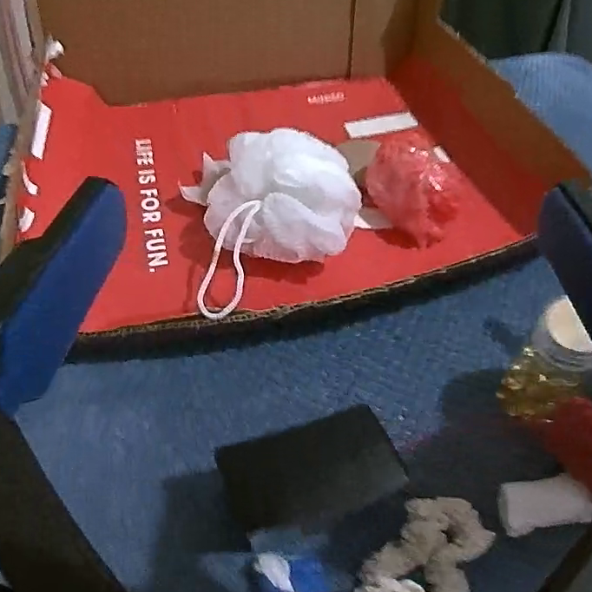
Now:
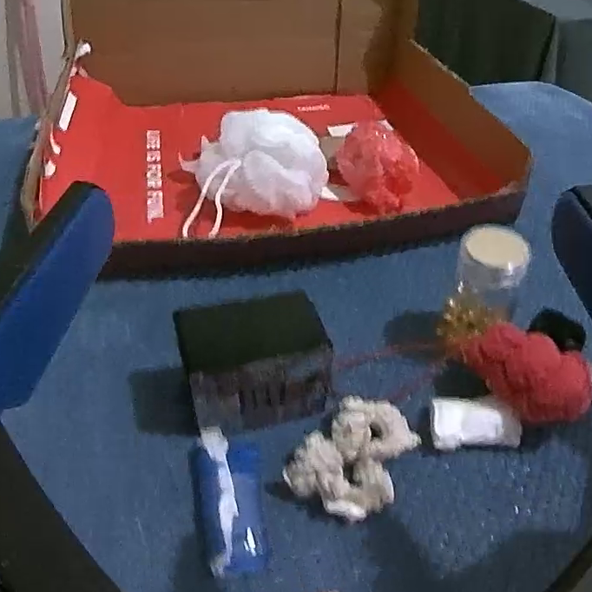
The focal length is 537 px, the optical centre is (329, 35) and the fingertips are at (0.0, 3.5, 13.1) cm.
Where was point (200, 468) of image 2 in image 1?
out of view
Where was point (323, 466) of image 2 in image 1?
[400, 585]
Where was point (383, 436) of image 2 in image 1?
[458, 539]
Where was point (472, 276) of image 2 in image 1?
[540, 346]
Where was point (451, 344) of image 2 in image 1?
[516, 416]
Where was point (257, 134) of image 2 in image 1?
[277, 170]
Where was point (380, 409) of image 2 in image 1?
[450, 506]
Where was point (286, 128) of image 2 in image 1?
[311, 158]
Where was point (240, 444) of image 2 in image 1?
[301, 560]
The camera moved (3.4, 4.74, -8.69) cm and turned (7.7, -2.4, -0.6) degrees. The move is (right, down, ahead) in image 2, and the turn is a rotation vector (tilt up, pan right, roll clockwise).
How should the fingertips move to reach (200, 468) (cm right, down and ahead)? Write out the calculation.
In image 1: out of view, so can't triangulate
Estimated depth ≈ 18.3 cm
Right of the camera ≈ -6.0 cm
Down from the camera ≈ 20.1 cm
Offset = (right, down, depth) - fingertips = (-6.0, 20.1, 18.3) - (0.0, 3.5, 13.1) = (-6.0, 16.6, 5.2) cm
Would closing now pinch that exact spot? no
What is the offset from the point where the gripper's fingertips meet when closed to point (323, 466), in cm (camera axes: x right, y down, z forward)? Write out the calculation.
In image 1: (400, 585)
Lens distortion: too large to triangulate
Estimated depth ≈ 18.2 cm
Right of the camera ≈ -0.3 cm
Down from the camera ≈ 19.2 cm
Offset = (right, down, depth) - fingertips = (-0.3, 19.2, 18.2) - (0.0, 3.5, 13.1) = (-0.3, 15.7, 5.1) cm
Would closing now pinch that exact spot? no
